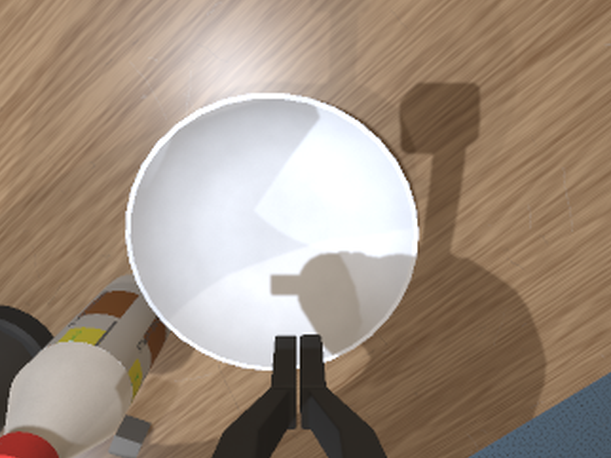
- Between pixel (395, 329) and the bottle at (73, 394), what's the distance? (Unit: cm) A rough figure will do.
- approximately 23 centimetres
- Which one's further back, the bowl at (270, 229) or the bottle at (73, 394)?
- the bowl
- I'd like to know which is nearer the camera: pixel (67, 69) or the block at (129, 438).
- pixel (67, 69)
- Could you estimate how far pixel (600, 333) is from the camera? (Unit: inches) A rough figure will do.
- approximately 13 inches
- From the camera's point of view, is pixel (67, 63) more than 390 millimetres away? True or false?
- false
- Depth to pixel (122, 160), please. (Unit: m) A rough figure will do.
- approximately 0.29 metres
